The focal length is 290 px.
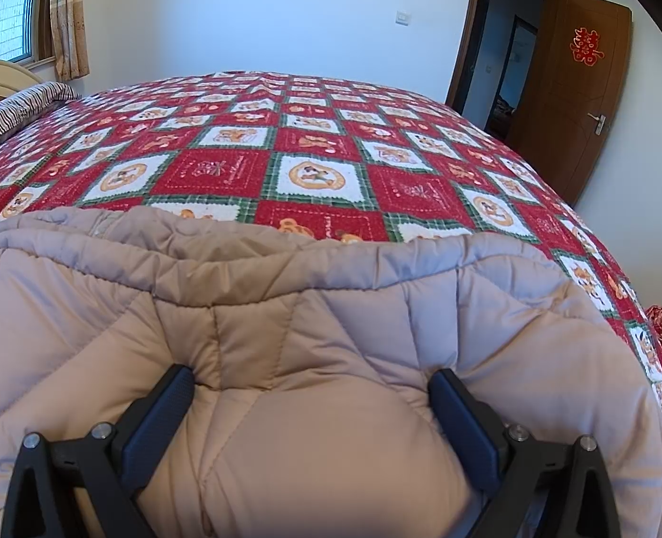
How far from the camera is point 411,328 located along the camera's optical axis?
0.117m

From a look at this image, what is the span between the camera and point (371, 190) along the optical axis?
0.807 ft

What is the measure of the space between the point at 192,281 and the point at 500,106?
424.4 cm

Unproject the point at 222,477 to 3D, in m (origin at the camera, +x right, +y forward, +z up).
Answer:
(-0.033, 0.068, -0.064)

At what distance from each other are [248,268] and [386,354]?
0.069 metres

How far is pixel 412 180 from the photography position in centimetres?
27.6

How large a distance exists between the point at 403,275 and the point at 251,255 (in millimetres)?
71

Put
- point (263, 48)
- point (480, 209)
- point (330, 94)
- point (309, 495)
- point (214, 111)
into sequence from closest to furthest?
point (309, 495), point (480, 209), point (214, 111), point (330, 94), point (263, 48)

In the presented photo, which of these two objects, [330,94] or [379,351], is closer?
[379,351]

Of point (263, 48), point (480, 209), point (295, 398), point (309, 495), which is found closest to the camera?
point (309, 495)

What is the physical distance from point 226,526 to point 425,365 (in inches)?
3.85

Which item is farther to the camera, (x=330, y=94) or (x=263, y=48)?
(x=263, y=48)

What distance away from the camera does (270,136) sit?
31.2 centimetres

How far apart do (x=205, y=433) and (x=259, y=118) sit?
40.2cm

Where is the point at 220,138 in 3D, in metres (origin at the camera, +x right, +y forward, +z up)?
(-0.126, 0.296, 0.155)

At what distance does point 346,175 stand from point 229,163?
11.0 centimetres

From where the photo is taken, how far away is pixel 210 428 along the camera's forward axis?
8.3cm

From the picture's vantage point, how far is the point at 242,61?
134.9 centimetres

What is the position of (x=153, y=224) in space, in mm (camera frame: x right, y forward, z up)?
(-98, 138, 27)

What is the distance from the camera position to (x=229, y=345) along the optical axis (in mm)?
105

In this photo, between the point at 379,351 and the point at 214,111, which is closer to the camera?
the point at 379,351

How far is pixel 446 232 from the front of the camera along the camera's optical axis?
216 millimetres

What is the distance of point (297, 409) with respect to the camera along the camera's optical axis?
0.090 meters
